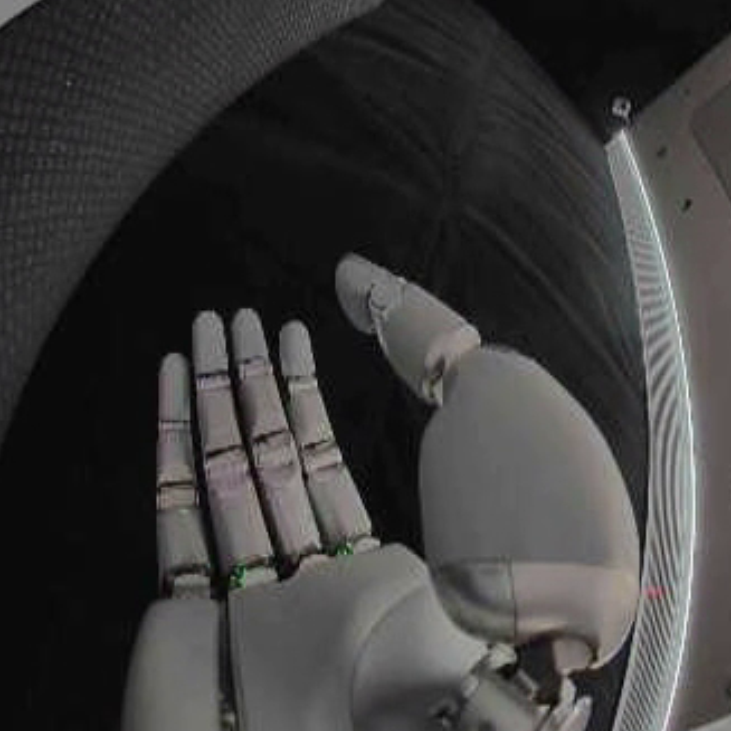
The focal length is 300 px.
The camera is separated from point x=526, y=106 by 1.289 meters.
Measured from the camera, the farther of point x=452, y=264 and point x=595, y=162 is point x=595, y=162.
The camera sees point x=247, y=130 at a depth of 0.716 meters.
The estimated distance from point x=595, y=162 to point x=492, y=311 is 1.612 meters.
The camera is separated from point x=492, y=311 by 0.858 meters.
